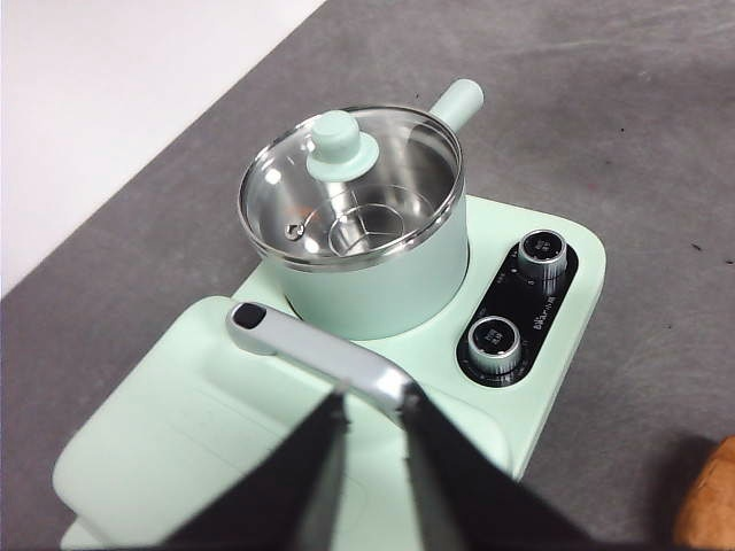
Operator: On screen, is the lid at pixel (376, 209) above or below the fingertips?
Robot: above
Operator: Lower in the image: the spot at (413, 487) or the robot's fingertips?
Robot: the spot at (413, 487)
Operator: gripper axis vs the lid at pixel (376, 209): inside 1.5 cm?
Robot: nope
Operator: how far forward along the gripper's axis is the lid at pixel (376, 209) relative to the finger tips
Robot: roughly 31.1 cm
